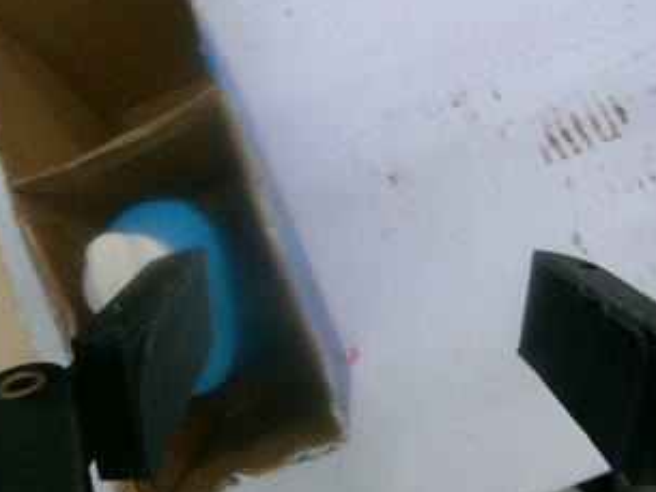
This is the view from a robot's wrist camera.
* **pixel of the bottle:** (226, 319)
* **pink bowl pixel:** pink bowl not found
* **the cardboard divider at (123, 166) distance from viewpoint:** 21.3 cm
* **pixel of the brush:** not visible
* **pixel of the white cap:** (117, 269)
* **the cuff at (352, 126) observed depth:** not in frame
